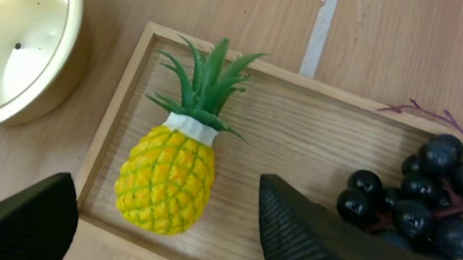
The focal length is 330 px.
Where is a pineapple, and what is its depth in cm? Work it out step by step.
Pixel: (163, 184)
Edges: (154, 231), (221, 40)
Size in the image = sqrt((221 - 154)^2 + (231 - 40)^2) = 202 px
Physical size ≈ 12.1 cm
Distance = focal length * physical size / size in the image = 330 * 12.1 / 202 = 19.8 cm
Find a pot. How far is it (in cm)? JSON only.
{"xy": [9, 50], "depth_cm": 28.4}
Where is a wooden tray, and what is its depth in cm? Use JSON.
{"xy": [311, 132], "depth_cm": 24.4}
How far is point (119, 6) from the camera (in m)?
0.29
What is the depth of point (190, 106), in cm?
20.6
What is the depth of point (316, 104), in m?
0.25
